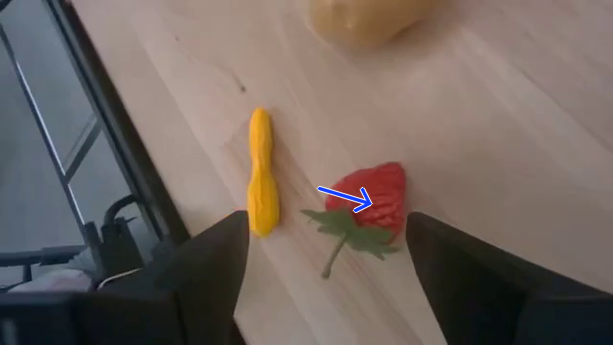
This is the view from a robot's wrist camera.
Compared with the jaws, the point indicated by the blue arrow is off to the right.
